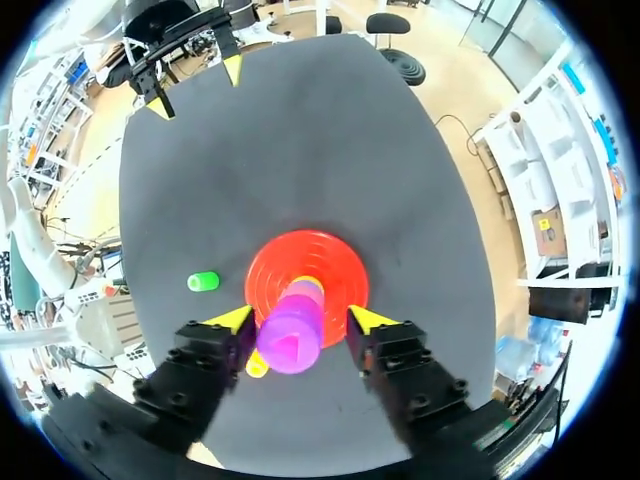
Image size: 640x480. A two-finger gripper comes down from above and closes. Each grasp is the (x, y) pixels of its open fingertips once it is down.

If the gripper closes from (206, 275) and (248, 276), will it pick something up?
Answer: No

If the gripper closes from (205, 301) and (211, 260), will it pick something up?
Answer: Yes

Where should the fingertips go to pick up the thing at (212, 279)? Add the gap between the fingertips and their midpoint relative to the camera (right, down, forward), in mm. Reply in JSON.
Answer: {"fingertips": [[203, 265], [209, 296]], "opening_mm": 45, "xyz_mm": [-148, 69, 278]}

